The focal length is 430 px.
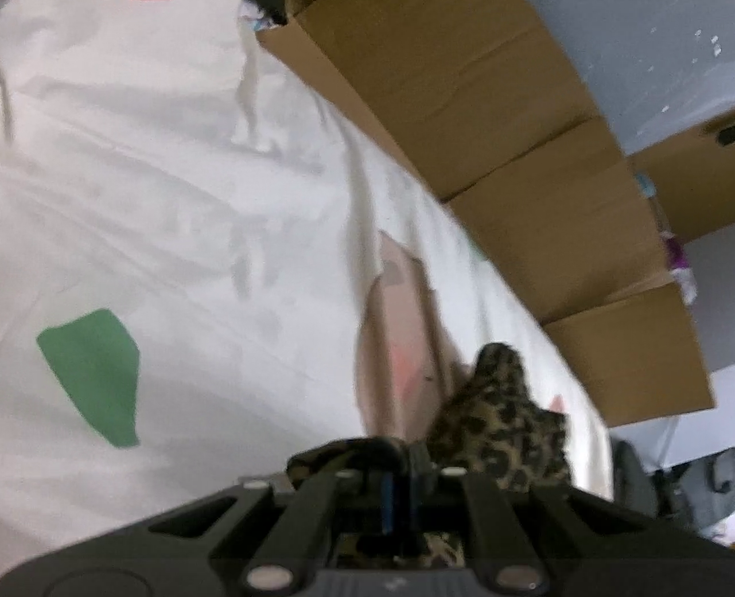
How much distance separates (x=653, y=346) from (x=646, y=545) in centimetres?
47.3

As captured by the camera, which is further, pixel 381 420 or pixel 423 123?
pixel 423 123

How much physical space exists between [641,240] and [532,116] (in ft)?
0.592

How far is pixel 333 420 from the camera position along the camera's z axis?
19.7cm

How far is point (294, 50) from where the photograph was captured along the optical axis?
349 mm

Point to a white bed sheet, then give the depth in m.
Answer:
[170,206], 0.180 m

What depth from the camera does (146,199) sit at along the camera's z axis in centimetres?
17.2

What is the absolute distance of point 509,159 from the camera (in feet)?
1.350

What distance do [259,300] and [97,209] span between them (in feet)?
0.286

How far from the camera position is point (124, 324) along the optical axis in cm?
14.2

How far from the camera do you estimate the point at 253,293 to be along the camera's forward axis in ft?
0.638

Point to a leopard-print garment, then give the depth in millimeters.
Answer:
(500, 418), 236 millimeters

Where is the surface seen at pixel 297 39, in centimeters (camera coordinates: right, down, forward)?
(-7.2, -25.7, 36.1)

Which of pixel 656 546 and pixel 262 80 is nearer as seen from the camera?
pixel 656 546

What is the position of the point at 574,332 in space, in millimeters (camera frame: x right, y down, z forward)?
(248, 37, 471)

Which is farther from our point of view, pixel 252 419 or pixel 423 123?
pixel 423 123

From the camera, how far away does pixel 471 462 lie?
21.0 cm

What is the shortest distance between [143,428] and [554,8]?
1.643 ft

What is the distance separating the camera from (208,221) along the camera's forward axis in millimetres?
192
